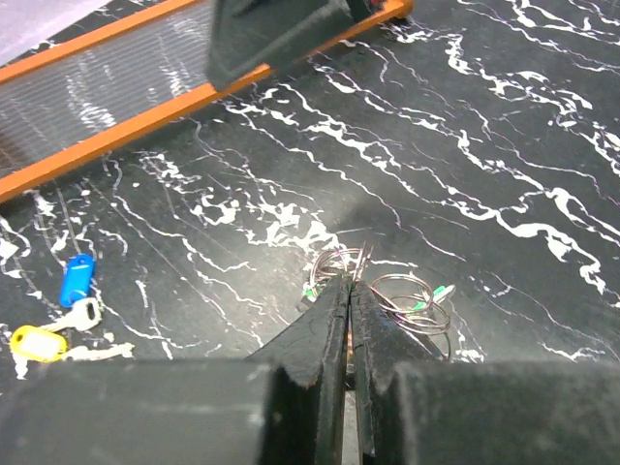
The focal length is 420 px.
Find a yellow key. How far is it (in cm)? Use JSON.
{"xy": [36, 344], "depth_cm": 31.9}
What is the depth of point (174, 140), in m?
0.42
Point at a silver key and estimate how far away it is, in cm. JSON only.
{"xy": [81, 319], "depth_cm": 32.9}
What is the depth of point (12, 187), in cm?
37.5
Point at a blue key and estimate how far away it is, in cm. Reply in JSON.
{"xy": [81, 263], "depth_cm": 35.5}
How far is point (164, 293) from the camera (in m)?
0.34
